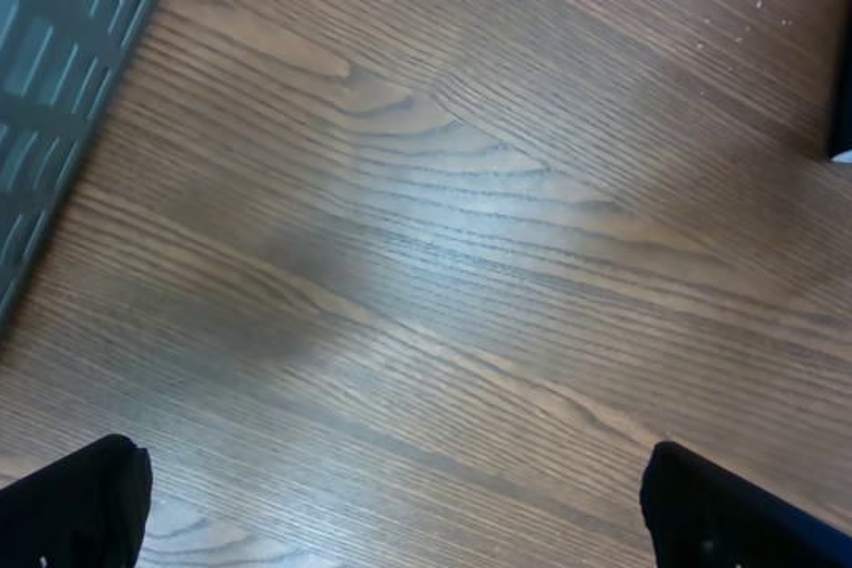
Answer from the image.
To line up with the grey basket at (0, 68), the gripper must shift left.
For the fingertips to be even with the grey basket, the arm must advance 0.096 m.
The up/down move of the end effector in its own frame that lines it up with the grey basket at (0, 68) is 0.064 m up.
